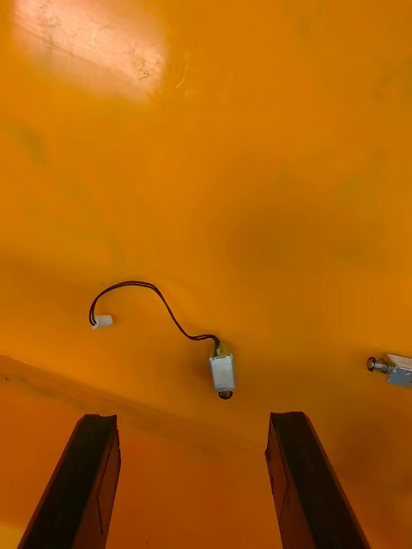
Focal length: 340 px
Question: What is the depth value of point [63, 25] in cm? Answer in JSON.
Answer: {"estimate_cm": 11.7}

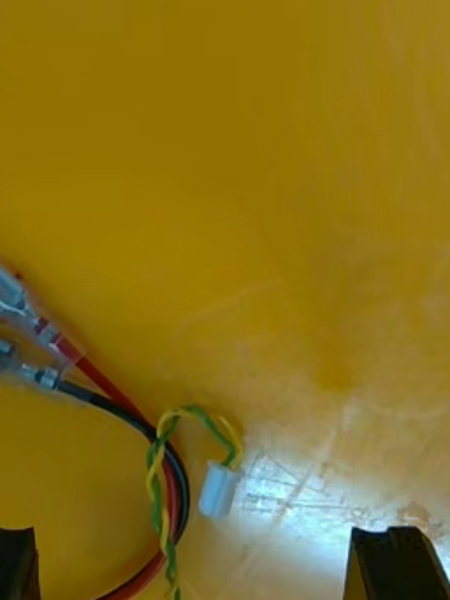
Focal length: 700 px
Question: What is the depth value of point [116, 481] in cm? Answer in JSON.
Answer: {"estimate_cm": 13.2}

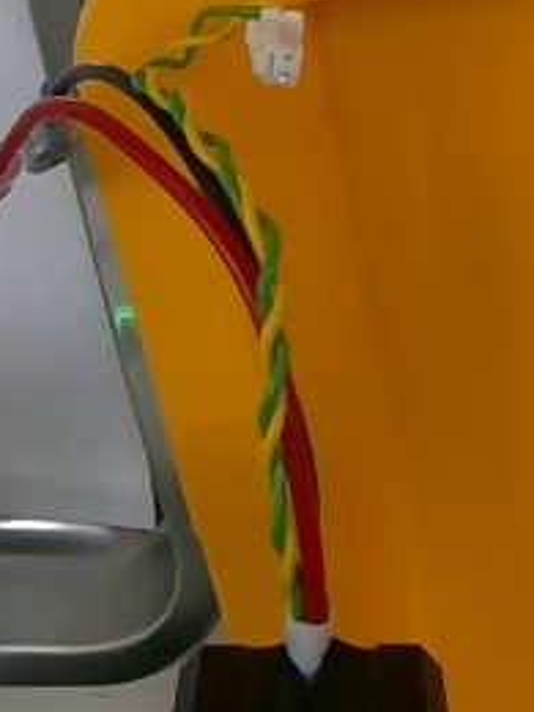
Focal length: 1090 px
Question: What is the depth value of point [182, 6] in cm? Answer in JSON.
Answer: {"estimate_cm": 13.0}

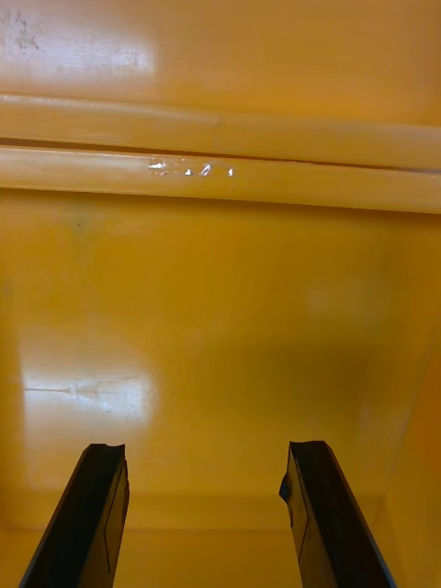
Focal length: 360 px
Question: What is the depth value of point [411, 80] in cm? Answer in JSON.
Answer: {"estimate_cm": 18.1}

